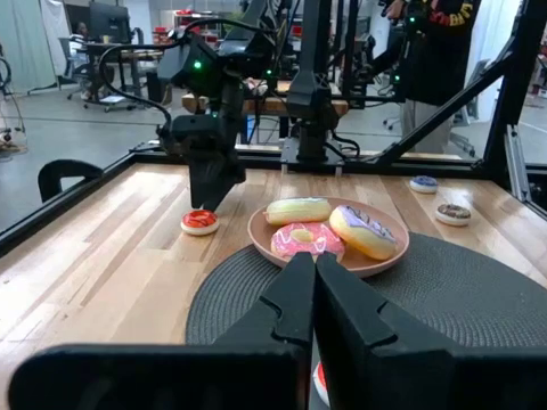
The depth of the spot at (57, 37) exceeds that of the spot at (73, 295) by 4230 mm.
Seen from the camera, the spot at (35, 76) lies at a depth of 4567 mm.
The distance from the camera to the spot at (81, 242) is 463 mm.
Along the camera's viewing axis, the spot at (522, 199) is 609 mm out.
